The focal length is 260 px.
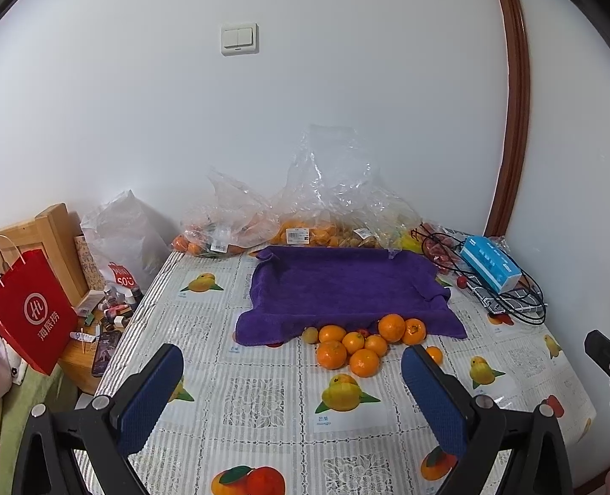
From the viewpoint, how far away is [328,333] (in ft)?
1.214

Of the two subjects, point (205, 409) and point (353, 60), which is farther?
point (353, 60)

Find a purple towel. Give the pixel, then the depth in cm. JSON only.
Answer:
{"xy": [344, 287], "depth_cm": 50.1}

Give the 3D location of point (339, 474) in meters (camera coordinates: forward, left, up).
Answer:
(0.206, -0.042, -0.248)

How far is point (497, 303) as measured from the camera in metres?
0.441

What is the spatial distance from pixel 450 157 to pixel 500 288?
0.388 m

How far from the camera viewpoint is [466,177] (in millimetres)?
666

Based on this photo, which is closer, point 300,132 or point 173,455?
point 173,455

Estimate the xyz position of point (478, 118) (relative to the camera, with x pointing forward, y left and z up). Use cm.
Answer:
(57.2, -51.0, 39.2)

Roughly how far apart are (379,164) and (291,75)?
32.1 centimetres

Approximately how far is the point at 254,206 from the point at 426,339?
404 millimetres

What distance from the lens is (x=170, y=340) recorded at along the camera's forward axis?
0.362m

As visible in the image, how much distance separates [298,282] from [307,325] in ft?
0.438

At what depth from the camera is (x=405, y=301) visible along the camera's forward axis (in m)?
0.467

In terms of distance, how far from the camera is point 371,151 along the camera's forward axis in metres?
0.633

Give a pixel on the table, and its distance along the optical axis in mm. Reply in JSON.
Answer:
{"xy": [255, 402], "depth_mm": 286}

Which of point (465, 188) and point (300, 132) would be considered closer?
point (300, 132)

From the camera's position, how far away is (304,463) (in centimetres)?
21.8

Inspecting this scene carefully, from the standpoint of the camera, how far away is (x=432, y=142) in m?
0.619
